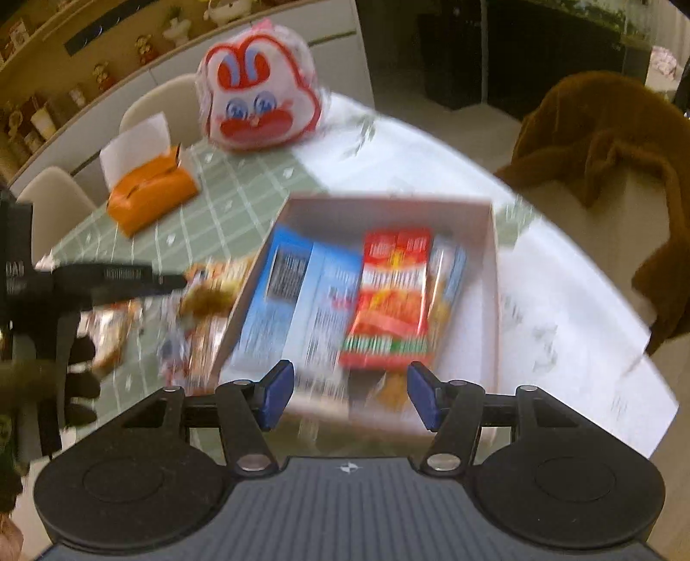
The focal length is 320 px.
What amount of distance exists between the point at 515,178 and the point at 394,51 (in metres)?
2.616

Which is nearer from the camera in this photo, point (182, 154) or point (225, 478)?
point (225, 478)

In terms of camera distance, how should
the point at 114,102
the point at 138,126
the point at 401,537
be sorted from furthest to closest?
1. the point at 114,102
2. the point at 138,126
3. the point at 401,537

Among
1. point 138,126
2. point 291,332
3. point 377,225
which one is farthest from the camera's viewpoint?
point 138,126

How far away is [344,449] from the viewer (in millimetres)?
230

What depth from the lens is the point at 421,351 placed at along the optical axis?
0.720 feet

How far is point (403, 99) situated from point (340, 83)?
1110 mm

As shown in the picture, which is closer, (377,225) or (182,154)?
(377,225)

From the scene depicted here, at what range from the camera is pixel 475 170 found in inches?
14.37

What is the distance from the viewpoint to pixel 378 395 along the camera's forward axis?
0.227 m

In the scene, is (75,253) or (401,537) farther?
(75,253)

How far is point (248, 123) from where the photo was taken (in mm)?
448

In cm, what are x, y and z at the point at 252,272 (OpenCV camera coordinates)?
(-8.0, -1.6, 26.1)

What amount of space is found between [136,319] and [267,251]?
214mm

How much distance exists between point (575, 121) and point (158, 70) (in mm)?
1315

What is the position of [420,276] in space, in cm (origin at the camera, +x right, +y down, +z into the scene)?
(5.8, -1.2, 25.9)

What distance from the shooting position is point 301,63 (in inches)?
15.63

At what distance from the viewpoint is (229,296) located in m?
0.300

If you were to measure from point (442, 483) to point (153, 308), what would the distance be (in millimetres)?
399

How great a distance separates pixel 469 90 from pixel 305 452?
242.8cm

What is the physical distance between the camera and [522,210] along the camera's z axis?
1.049ft

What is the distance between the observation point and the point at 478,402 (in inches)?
3.15

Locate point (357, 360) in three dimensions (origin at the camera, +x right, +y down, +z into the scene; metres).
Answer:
(0.006, 0.049, 0.225)
